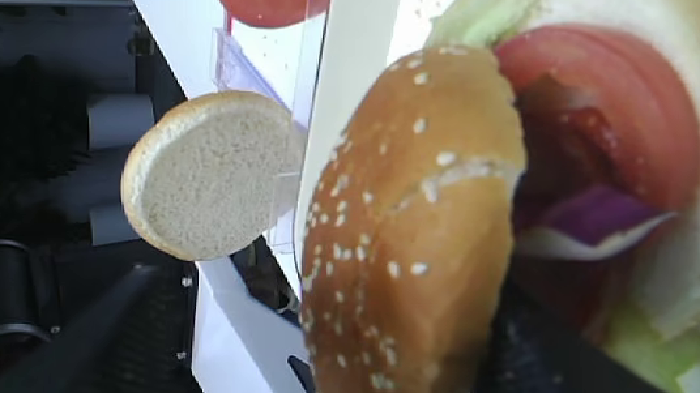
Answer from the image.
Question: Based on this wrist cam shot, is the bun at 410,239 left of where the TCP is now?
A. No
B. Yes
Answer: A. No

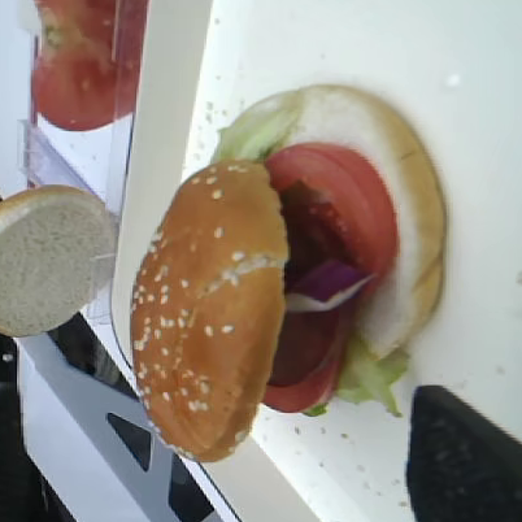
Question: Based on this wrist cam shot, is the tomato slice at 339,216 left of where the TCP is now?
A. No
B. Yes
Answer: A. No

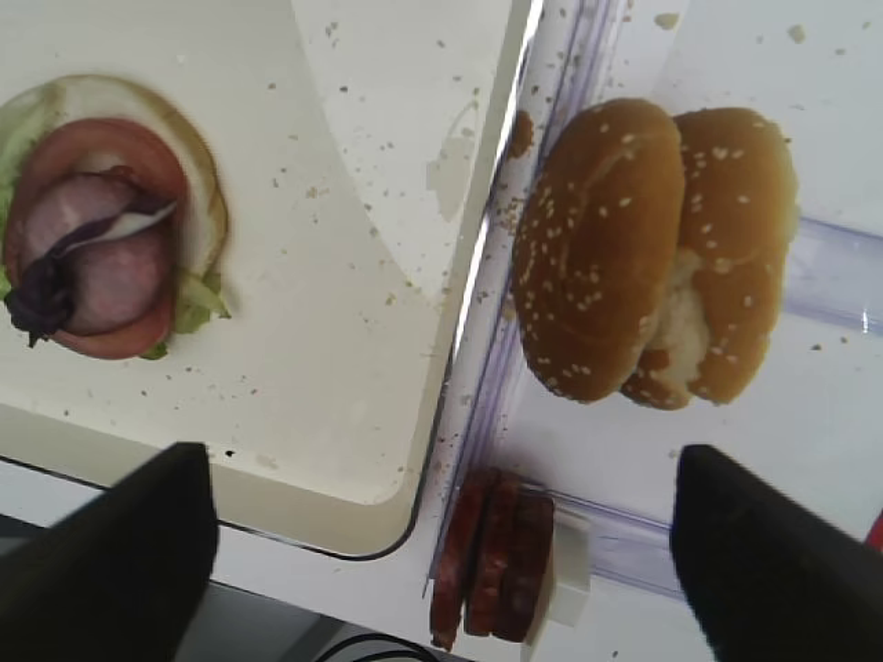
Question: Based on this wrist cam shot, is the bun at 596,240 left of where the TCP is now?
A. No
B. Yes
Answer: A. No

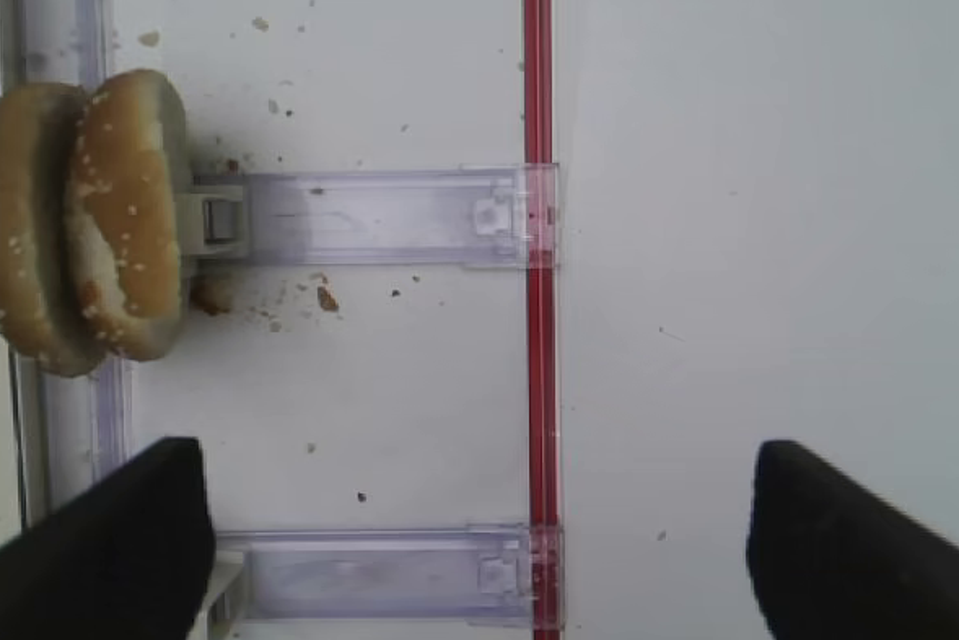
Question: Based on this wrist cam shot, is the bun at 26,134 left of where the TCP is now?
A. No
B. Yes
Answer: B. Yes

